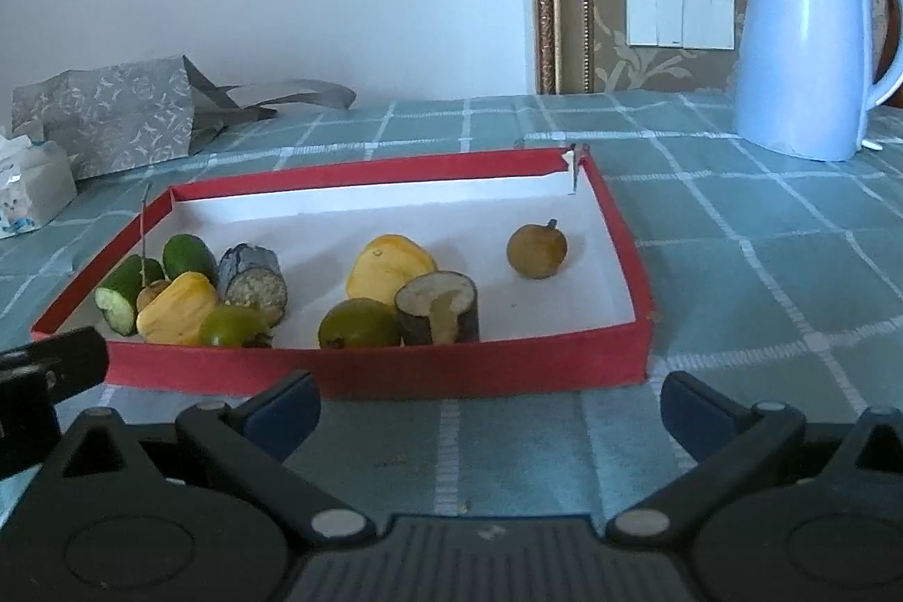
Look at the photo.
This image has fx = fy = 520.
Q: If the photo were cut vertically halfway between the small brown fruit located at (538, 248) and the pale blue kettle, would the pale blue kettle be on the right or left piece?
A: right
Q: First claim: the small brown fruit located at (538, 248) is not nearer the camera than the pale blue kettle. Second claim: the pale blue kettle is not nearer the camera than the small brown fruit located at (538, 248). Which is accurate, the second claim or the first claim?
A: the second claim
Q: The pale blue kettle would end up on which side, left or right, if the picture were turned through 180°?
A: left
